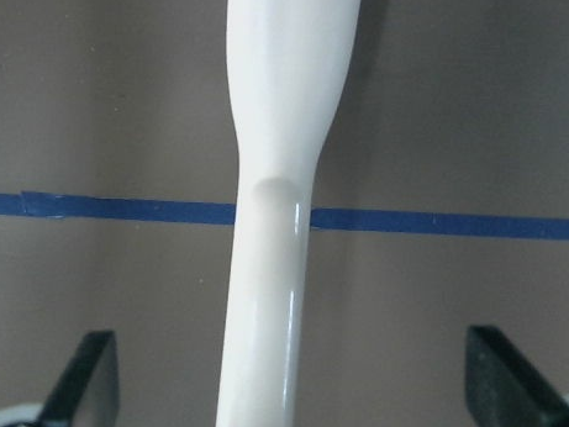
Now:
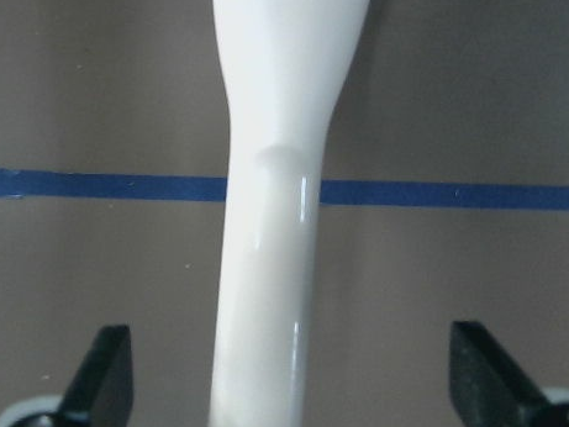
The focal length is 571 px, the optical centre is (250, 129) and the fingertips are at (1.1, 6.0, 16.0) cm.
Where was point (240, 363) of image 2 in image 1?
[242, 369]
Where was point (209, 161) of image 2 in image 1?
[222, 190]
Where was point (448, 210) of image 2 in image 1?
[427, 236]
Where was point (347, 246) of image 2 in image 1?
[339, 265]
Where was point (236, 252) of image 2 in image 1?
[241, 269]
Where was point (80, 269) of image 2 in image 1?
[109, 282]
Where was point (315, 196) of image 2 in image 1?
[306, 221]
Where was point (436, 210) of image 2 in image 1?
[417, 235]
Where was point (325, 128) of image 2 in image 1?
[314, 164]
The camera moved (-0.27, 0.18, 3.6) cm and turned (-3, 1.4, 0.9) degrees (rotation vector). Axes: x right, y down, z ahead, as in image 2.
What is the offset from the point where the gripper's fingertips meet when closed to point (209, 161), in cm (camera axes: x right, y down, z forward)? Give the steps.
In image 1: (222, 190)
Lens distortion: small
With the camera's turn undone = (222, 190) rotated by (3, -1.4, -0.9) degrees = (209, 161)
Parallax in x = 209 - 209 = 0 px, too small to triangulate
Depth by eye: about 19.8 cm
Right of the camera = (x - centre x) * depth / focal length = (209 - 250) * 19.8 / 571 = -1.4 cm
Down from the camera = (y - centre y) * depth / focal length = (161 - 129) * 19.8 / 571 = 1.1 cm
From the fingertips = (right, down, depth) - fingertips = (-1.4, 1.1, 19.8) - (1.1, 6.0, 16.0) = (-2.5, -4.9, 3.8) cm
If I closed now, would that point be between the fingertips? no
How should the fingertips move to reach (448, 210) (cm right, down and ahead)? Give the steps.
In image 1: (427, 236)
Lens distortion: small
With the camera's turn undone = (427, 236) rotated by (3, -1.4, -0.9) degrees = (412, 202)
Parallax in x = 412 - 448 = -36 px
Pixels from centre = 412 - 250 = 162 px
Depth = (focal length * move right - pixels from centre * move ahead) / parallax = (571 * (-0.27) - 162 * 3.6) / (-36) = (-154.17 - 583.2) / (-36) = -737.37 / (-36) = 20.5 cm
Right of the camera = (x - centre x) * depth / focal length = (448 - 250) * 20.5 / 571 = 7.1 cm
Down from the camera = (y - centre y) * depth / focal length = (210 - 129) * 20.5 / 571 = 2.9 cm
From the fingertips = (right, down, depth) - fingertips = (7.1, 2.9, 20.5) - (1.1, 6.0, 16.0) = (6.0, -3.1, 4.5) cm
If I closed now, would that point be between the fingertips? no
